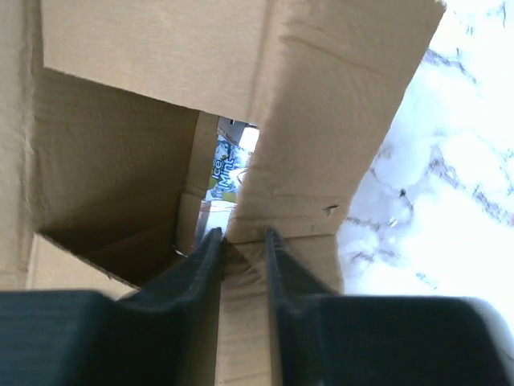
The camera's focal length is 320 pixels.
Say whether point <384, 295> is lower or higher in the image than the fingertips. Point <384, 295> is lower in the image.
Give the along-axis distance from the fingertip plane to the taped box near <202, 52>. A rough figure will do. 5 centimeters ahead.
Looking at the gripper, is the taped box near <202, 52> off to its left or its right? Hmm, left.
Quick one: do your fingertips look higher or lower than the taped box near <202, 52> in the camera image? In the camera image, the fingertips appear lower than the taped box near <202, 52>.
